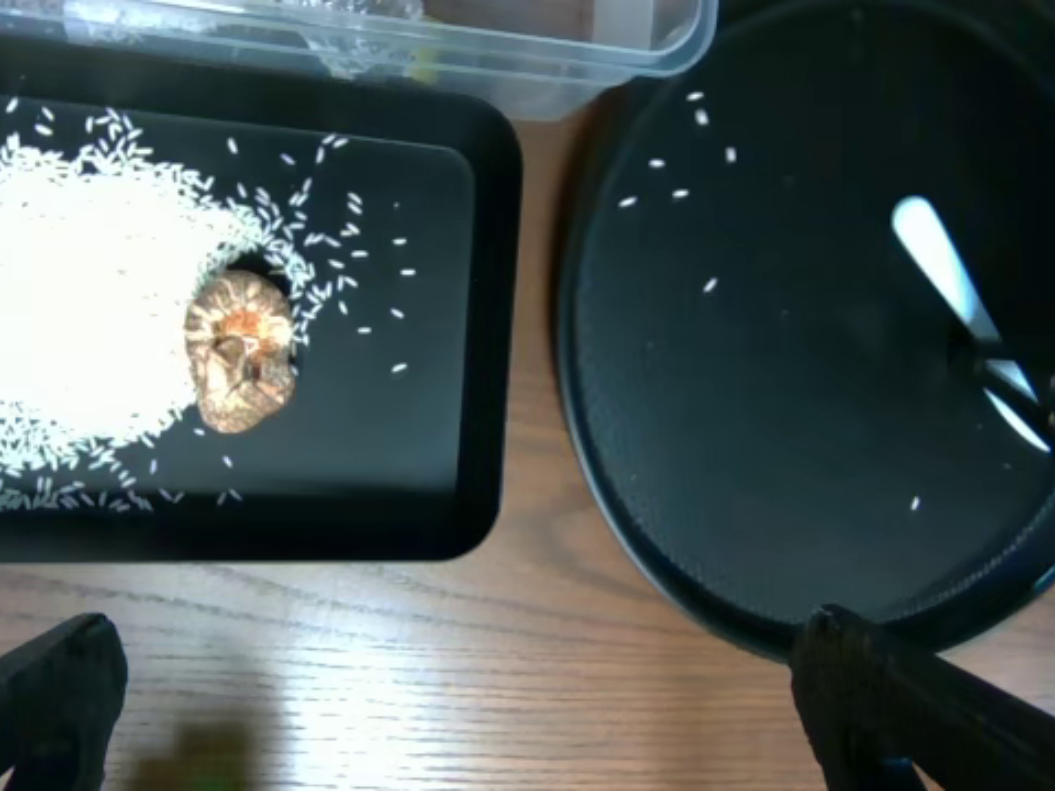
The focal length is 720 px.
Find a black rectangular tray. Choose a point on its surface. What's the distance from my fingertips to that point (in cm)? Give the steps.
Where the fingertips would meet: pixel (454, 648), depth ≈ 9.5 cm
Black rectangular tray: pixel (409, 495), depth ≈ 32.8 cm
Forward = object depth − fingertip depth = 32.8 − 9.5 = 23.3 cm
Right of the fingertips ≈ -2.3 cm
Down from the fingertips ≈ 1.2 cm
Total distance = √(forward² + right² + down²) = √(23.3² + (-2.3)² + 1.2²) = 23.4 cm
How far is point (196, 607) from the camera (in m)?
0.312
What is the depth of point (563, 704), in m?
0.355
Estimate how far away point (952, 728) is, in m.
0.066
